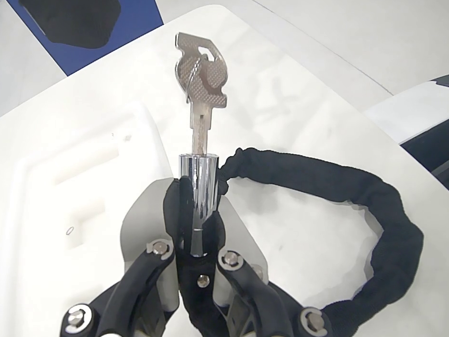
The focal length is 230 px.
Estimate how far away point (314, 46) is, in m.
1.22
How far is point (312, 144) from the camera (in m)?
0.24
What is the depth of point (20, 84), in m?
2.05
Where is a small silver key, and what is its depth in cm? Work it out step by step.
Pixel: (201, 78)
Opposite edges: (201, 38), (201, 154)
Span in pixels = 154 - 38 = 116 px
Real span: about 5.0 cm
Depth = focal length * real span / span in pixels = 230 * 5.0 / 116 = 9.9 cm
